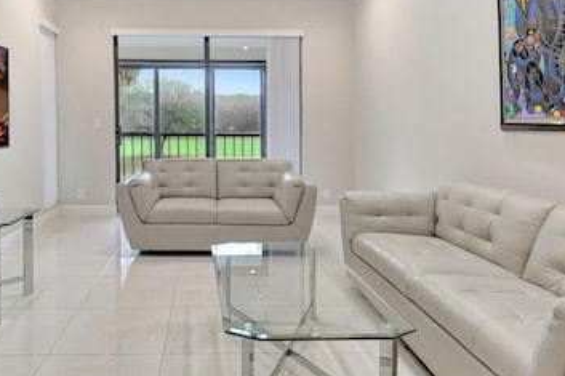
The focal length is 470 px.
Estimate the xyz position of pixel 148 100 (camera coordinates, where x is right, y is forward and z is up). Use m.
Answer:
(-1.82, 6.03, 1.18)

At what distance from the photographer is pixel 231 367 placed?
7.61ft

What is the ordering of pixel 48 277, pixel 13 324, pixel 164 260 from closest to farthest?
pixel 13 324 < pixel 48 277 < pixel 164 260

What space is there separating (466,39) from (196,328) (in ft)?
8.99

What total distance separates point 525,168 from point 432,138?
115cm

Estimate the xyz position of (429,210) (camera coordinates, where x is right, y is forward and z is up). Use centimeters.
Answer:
(96, 340, -13)

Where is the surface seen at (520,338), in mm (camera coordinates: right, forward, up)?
(778, 1787, -494)

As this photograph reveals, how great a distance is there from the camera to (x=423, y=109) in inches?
169

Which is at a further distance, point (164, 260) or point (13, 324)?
point (164, 260)

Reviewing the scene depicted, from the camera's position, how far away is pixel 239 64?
6.09 m

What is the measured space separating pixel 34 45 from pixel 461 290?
462 centimetres

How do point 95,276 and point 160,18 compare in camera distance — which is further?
point 160,18

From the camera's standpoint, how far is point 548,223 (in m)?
2.52

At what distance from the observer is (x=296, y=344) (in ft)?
8.34

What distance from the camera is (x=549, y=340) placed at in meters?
1.53

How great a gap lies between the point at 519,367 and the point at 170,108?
205 inches

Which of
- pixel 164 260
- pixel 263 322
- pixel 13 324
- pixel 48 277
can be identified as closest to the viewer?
pixel 263 322

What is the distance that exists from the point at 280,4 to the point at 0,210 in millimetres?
4214

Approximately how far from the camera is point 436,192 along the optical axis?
347 centimetres

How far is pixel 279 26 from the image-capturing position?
19.1 feet

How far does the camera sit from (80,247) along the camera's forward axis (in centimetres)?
426

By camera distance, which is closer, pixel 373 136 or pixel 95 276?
pixel 95 276

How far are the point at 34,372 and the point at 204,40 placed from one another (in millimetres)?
4689
